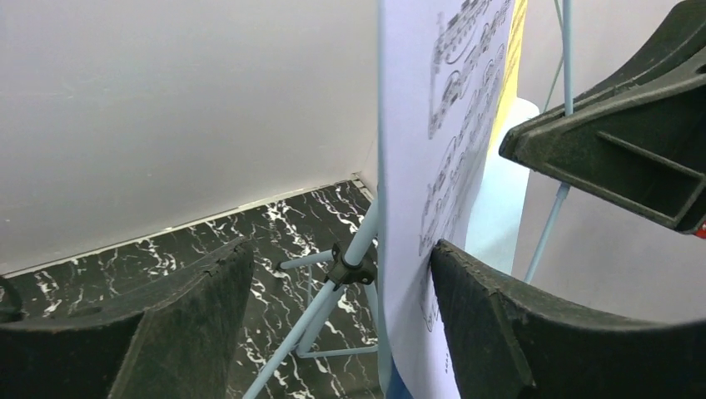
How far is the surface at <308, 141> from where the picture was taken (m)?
~0.796 meters
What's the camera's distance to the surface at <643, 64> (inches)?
~6.6 inches
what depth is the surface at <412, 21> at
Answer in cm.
~8.3 centimeters
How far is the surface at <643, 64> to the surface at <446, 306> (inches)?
~6.0 inches
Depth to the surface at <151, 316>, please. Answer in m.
~0.072 meters
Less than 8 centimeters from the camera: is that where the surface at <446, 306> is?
no
